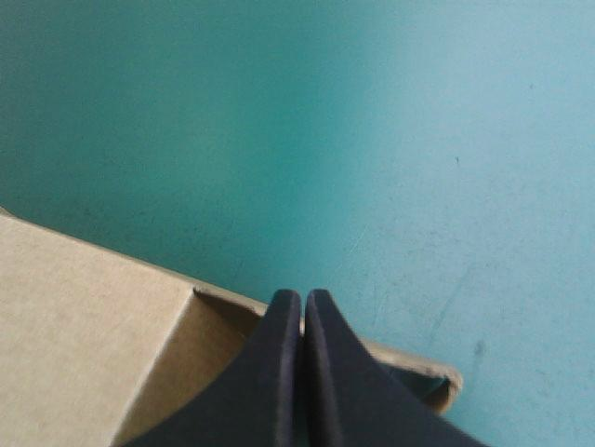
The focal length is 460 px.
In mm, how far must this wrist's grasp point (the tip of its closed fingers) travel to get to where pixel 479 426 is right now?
244

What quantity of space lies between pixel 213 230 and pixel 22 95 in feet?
1.042

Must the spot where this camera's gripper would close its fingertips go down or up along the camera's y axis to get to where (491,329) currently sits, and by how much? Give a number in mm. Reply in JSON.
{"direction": "down", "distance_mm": 56}

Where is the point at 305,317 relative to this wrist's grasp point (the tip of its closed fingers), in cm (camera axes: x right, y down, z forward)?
(0.1, -0.6, -1.8)

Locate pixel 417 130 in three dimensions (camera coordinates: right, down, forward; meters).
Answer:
(0.104, -0.061, 0.395)

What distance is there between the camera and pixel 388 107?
41.1 centimetres

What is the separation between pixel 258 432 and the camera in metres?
0.061

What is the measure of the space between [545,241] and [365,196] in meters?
0.136

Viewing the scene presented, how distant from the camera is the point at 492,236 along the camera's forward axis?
346 millimetres

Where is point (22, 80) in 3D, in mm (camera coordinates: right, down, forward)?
(-326, -144, 553)

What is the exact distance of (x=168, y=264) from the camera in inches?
16.03

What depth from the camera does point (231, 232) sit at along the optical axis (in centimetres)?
40.4

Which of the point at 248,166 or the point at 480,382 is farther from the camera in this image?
the point at 248,166

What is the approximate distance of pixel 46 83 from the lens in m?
0.540

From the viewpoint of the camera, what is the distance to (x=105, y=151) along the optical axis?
476 mm

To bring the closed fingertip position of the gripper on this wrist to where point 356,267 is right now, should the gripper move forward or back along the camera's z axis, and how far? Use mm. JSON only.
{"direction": "forward", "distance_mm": 241}

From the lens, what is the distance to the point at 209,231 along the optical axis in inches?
16.11

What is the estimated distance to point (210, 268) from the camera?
39.5cm

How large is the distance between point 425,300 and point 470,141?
0.137 m

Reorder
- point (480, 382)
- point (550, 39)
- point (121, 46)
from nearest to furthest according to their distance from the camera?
point (480, 382) < point (550, 39) < point (121, 46)

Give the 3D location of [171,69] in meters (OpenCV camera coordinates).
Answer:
(-0.135, -0.143, 0.498)

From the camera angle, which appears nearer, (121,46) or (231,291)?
(231,291)

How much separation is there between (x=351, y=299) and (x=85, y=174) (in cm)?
30.1

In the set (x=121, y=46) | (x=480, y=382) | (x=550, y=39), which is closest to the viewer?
(x=480, y=382)

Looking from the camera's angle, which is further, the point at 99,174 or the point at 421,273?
the point at 99,174

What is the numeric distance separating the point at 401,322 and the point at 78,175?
0.348m

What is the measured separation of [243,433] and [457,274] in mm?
309
